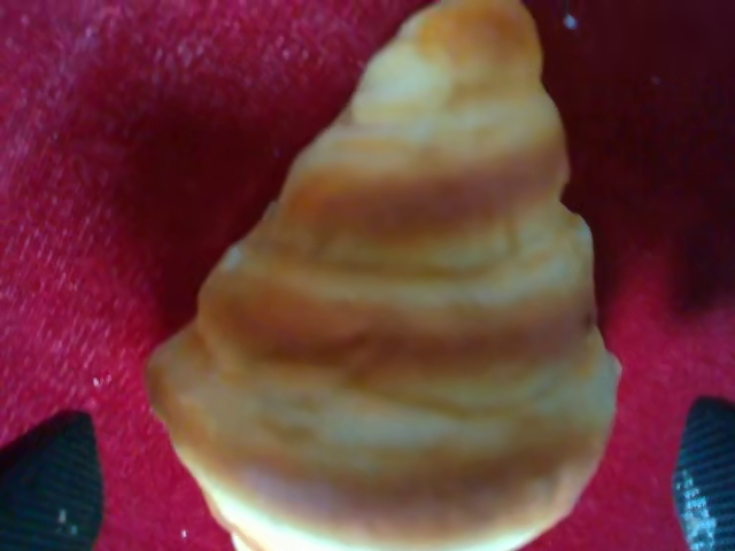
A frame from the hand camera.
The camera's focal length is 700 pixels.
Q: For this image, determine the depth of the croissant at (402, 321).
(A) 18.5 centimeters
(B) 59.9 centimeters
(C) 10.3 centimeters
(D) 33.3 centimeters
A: C
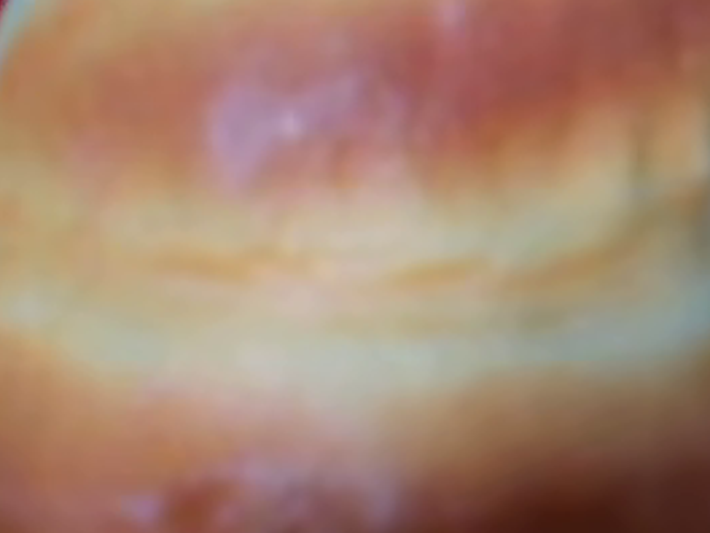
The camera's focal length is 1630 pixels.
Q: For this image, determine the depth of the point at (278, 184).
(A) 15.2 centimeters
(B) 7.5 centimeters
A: B
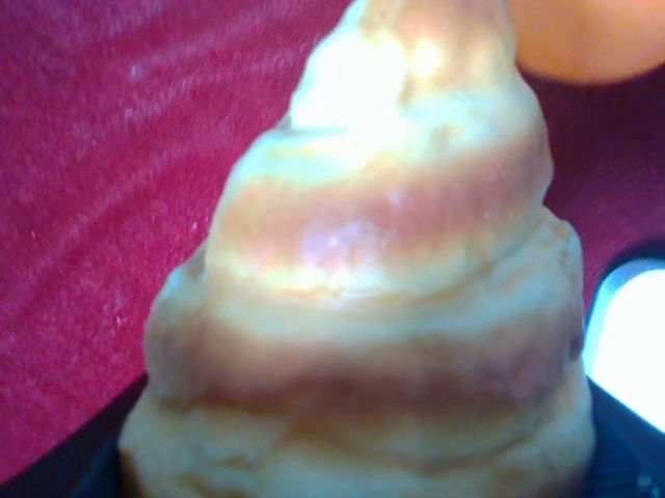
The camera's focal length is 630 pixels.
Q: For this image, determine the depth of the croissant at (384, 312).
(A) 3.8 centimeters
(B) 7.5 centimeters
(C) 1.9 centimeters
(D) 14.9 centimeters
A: B
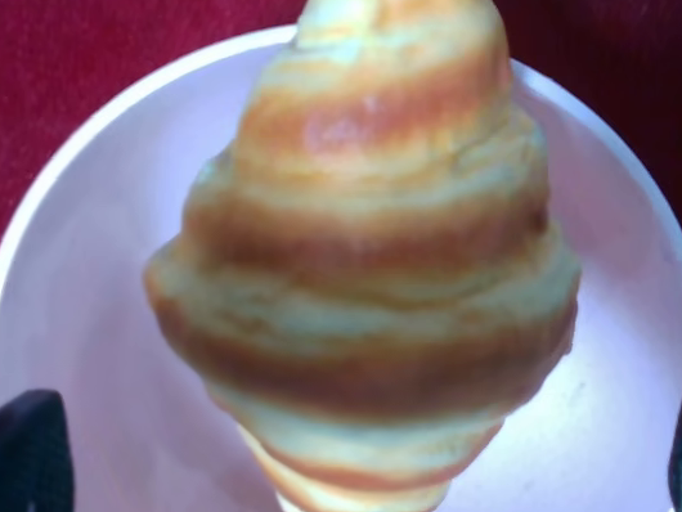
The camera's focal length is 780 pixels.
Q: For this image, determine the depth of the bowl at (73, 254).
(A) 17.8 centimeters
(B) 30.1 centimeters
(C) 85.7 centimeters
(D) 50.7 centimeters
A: A
